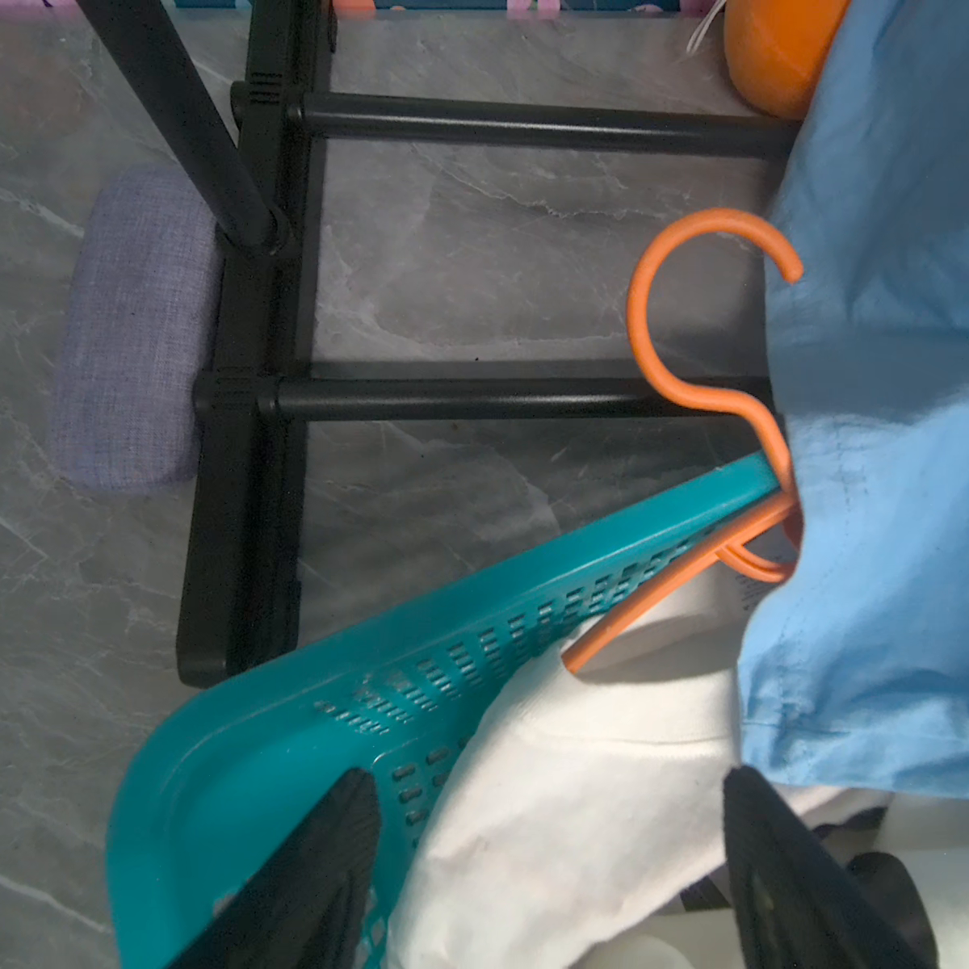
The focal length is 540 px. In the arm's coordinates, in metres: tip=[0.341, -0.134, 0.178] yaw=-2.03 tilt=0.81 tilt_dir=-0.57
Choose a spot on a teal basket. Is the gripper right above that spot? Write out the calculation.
Teal basket: pixel (379, 698)
Going straight down, the gripper lands at: (529, 746)
Gap right in the image ≈ -0.049 m
Gap up in the image ≈ 0.015 m
Image right, in the arm's axes = (cos(yaw), sin(yaw)) = (cos(-2.03), sin(-2.03)) = (-0.443, -0.896)
Image up, in the arm's axes = (-sin(yaw), cos(yaw)) = (0.896, -0.443)
Move = gap right × image right + gap up × image up = -0.049 × (-0.443, -0.896) + 0.015 × (0.896, -0.443) = (0.035, 0.037) m
Goal = tip + move = (0.341, -0.134) + (0.035, 0.037) = (0.376, -0.097) m
Length of the move = √(0.035² + 0.037²) = 0.051 m
Lined up (within 0.02 m)? 0.051 ≥ 0.02, so no
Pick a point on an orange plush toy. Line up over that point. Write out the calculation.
Orange plush toy: pixel (777, 31)
Going straight down, the gripper lands at: (529, 746)
Gap right in the image ≈ 0.131 m
Gap up in the image ≈ 0.336 m
Image right, in the arm's axes = (cos(yaw), sin(yaw)) = (cos(-2.03), sin(-2.03)) = (-0.443, -0.896)
Image up, in the arm's axes = (-sin(yaw), cos(yaw)) = (0.896, -0.443)
Move = gap right × image right + gap up × image up = 0.131 × (-0.443, -0.896) + 0.336 × (0.896, -0.443) = (0.243, -0.266) m
Goal = tip + move = (0.341, -0.134) + (0.243, -0.266) = (0.584, -0.400) m
Length of the move = √(0.243² + (-0.266)²) = 0.360 m
Already lined up (within 0.02 m)? 0.360 ≥ 0.02, so no
